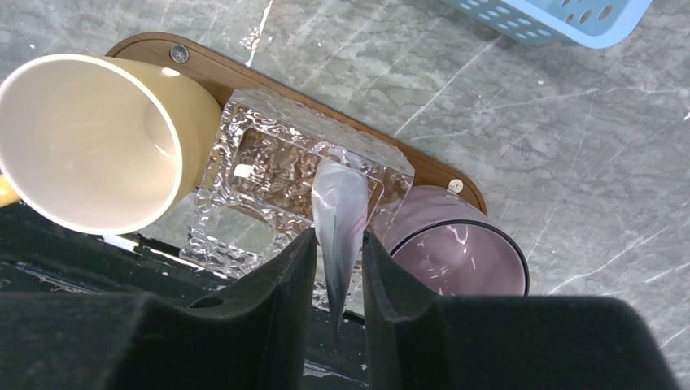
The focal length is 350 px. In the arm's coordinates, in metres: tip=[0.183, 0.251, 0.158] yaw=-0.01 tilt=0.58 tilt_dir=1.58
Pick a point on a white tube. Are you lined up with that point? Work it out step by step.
White tube: at (340, 207)
Going straight down, the gripper lands at: (337, 237)
Offset right in the image ≈ 0.002 m
Offset up in the image ≈ 0.015 m
Image right, in the arm's axes = (cos(yaw), sin(yaw)) = (cos(-0.01), sin(-0.01)) = (1.000, -0.010)
Image up, in the arm's axes = (-sin(yaw), cos(yaw)) = (0.010, 1.000)
Move = offset right · image right + offset up · image up = 0.002 · (1.000, -0.010) + 0.015 · (0.010, 1.000) = (0.002, 0.015) m
New position = tip + move = (0.183, 0.251) + (0.002, 0.015) = (0.185, 0.266) m
Distance to move = √(0.002² + 0.015²) = 0.015 m
Lined up (within 0.02 m)? 0.015 < 0.02, so yes
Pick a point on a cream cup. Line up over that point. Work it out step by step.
Cream cup: at (89, 138)
Going straight down, the gripper lands at: (337, 237)
Offset right in the image ≈ -0.139 m
Offset up in the image ≈ 0.036 m
Image right, in the arm's axes = (cos(yaw), sin(yaw)) = (cos(-0.01), sin(-0.01)) = (1.000, -0.010)
Image up, in the arm's axes = (-sin(yaw), cos(yaw)) = (0.010, 1.000)
Move = offset right · image right + offset up · image up = -0.139 · (1.000, -0.010) + 0.036 · (0.010, 1.000) = (-0.139, 0.037) m
New position = tip + move = (0.183, 0.251) + (-0.139, 0.037) = (0.044, 0.288) m
Distance to move = √((-0.139)² + 0.037²) = 0.144 m
Lined up before moving (within 0.02 m)? 0.144 ≥ 0.02, so no
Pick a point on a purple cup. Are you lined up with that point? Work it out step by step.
Purple cup: at (456, 244)
Going straight down, the gripper lands at: (337, 237)
Offset right in the image ≈ 0.087 m
Offset up in the image ≈ -0.057 m
Image right, in the arm's axes = (cos(yaw), sin(yaw)) = (cos(-0.01), sin(-0.01)) = (1.000, -0.010)
Image up, in the arm's axes = (-sin(yaw), cos(yaw)) = (0.010, 1.000)
Move = offset right · image right + offset up · image up = 0.087 · (1.000, -0.010) + (-0.057) · (0.010, 1.000) = (0.086, -0.058) m
New position = tip + move = (0.183, 0.251) + (0.086, -0.058) = (0.269, 0.193) m
Distance to move = √(0.086² + (-0.058)²) = 0.104 m
Lined up (within 0.02 m)? 0.104 ≥ 0.02, so no
